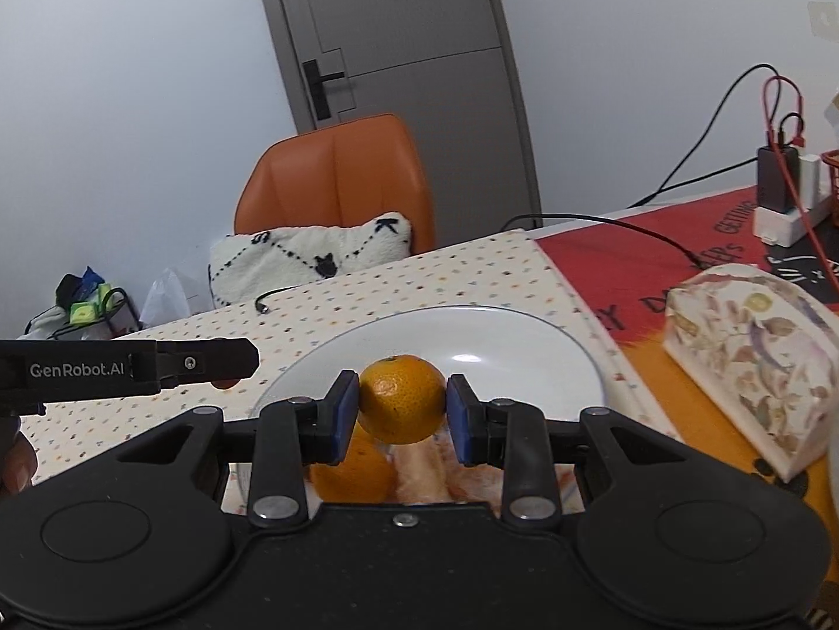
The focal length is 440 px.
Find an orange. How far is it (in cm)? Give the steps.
Location: (401, 388)
Edges: (402, 355), (402, 444)
Size in the image = 444 - 355 = 89 px
Real size ≈ 2.9 cm
Distance from the camera = focal length * real size / size in the image = 440 * 2.9 / 89 = 14.3 cm
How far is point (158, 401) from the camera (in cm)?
36.7
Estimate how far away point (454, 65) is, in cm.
158.1
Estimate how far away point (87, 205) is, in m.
1.60
